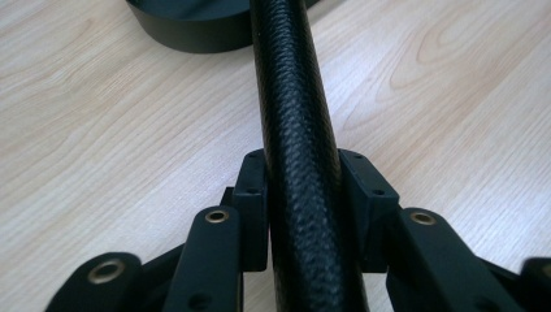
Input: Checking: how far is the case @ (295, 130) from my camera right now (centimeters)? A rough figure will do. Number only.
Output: 9
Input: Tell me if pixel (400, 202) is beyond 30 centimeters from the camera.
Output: no
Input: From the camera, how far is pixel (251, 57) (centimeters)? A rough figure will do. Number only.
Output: 21
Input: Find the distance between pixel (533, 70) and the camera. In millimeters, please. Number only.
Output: 185
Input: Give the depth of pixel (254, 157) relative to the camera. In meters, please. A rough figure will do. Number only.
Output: 0.11
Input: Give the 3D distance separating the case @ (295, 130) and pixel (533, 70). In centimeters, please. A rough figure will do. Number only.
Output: 19
